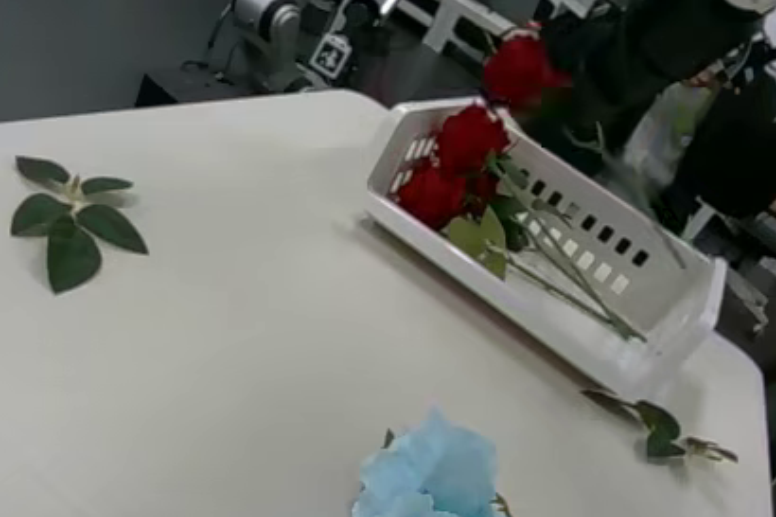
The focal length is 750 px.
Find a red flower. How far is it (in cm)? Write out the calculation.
Pixel: (464, 142)
Endpoints: (441, 162), (495, 118)
Span in pixels = √((495 − 441)² + (162 − 118)²) = 70 px
Physical span ≈ 7.2 cm
Depth = focal length × physical span ÷ span in pixels = 750 × 7.2 ÷ 70 = 77.1 cm
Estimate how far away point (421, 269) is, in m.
0.755
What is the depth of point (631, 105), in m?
0.701
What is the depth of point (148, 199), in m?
0.619
